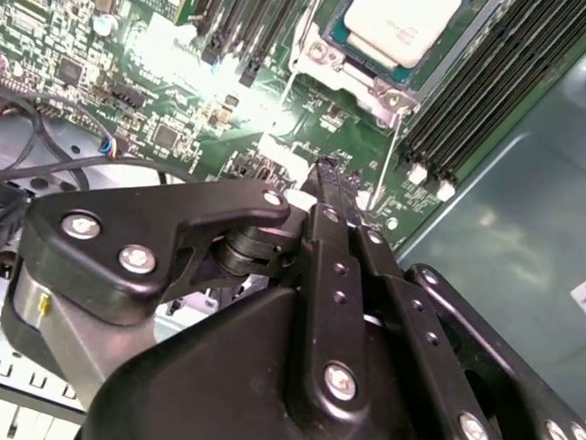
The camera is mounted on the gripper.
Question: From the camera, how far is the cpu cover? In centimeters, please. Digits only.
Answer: 20.5

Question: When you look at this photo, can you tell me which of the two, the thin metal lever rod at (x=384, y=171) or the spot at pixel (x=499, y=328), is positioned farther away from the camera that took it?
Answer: thin metal lever rod at (x=384, y=171)

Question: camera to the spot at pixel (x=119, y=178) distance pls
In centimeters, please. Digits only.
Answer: 26.2

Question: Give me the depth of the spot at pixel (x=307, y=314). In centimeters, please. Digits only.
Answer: 7.6

